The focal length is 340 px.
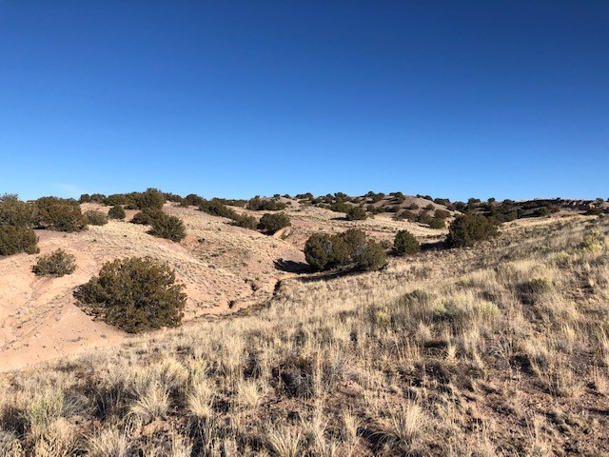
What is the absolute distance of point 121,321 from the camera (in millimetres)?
15344

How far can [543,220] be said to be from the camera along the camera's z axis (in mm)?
39906

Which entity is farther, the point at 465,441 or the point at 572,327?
the point at 572,327

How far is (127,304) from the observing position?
15.7 meters

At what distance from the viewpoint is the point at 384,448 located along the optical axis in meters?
3.36

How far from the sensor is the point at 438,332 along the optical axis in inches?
257

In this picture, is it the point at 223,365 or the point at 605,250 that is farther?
the point at 605,250

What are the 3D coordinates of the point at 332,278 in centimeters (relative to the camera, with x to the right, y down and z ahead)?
(205, 364, 2458)

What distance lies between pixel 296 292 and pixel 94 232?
15849 mm

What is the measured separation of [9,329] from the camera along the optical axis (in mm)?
13805

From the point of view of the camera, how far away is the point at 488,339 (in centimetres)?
581

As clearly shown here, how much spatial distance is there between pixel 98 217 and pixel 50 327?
53.8 feet

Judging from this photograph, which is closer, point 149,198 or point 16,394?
point 16,394

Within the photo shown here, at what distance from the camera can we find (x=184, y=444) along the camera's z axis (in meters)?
3.70

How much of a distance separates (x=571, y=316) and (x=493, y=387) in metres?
3.21

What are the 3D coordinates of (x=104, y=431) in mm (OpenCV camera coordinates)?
(-2265, 2297, 3814)

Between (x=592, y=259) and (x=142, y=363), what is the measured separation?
498 inches

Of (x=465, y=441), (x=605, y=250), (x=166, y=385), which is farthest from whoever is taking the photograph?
(x=605, y=250)

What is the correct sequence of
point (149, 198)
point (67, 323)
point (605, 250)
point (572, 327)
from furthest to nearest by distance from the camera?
point (149, 198), point (67, 323), point (605, 250), point (572, 327)

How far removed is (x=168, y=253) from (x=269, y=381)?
2228 centimetres

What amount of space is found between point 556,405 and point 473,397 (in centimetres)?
86

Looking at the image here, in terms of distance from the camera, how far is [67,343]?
44.7 feet

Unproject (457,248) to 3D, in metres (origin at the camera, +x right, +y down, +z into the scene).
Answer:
(11.95, 1.60, 26.39)
